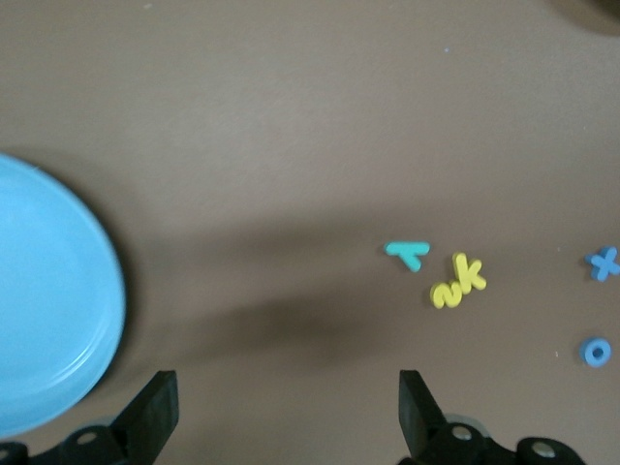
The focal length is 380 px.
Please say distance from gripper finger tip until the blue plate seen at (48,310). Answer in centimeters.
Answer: 20.7
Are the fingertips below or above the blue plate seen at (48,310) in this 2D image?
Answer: below
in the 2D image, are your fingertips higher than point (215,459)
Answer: yes
